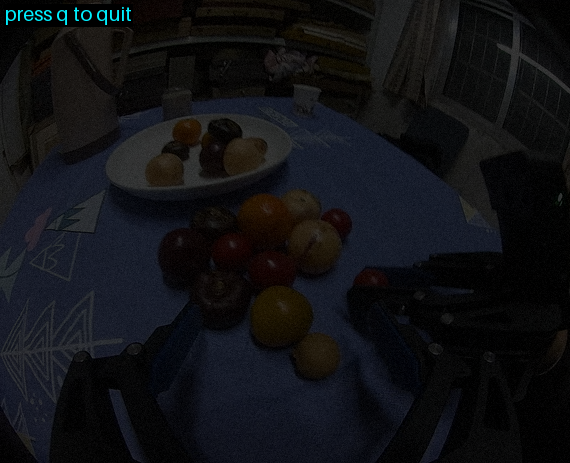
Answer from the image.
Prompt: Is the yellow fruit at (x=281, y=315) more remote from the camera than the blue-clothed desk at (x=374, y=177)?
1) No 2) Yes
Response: 1)

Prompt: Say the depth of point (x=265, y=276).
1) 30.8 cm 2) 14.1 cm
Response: 2)

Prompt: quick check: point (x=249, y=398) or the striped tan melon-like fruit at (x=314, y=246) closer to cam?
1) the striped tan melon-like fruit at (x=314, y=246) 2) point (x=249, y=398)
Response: 2)

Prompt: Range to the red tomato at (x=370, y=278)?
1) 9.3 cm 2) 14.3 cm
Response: 2)

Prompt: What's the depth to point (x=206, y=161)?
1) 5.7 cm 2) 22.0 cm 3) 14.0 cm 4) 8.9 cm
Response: 2)

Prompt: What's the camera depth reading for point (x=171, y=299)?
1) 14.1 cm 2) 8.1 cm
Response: 1)

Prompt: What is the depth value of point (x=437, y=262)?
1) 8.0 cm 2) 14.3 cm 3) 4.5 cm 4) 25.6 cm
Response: 2)

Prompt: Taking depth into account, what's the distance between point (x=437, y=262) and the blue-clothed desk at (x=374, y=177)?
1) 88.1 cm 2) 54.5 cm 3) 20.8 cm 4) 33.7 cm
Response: 3)

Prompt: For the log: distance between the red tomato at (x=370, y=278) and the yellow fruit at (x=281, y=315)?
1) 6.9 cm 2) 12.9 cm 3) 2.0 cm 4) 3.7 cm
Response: 1)

